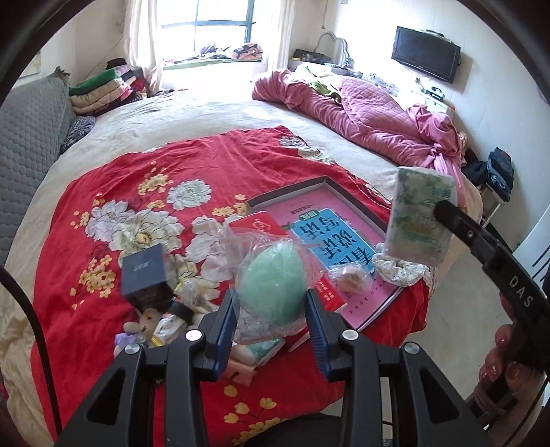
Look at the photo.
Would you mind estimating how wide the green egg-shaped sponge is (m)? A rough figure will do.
Looks like 0.04 meters.
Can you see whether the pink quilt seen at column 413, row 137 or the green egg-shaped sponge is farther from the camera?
The pink quilt sits farther back.
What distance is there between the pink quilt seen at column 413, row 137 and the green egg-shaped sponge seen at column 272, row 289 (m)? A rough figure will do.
Roughly 1.01 meters in a straight line.
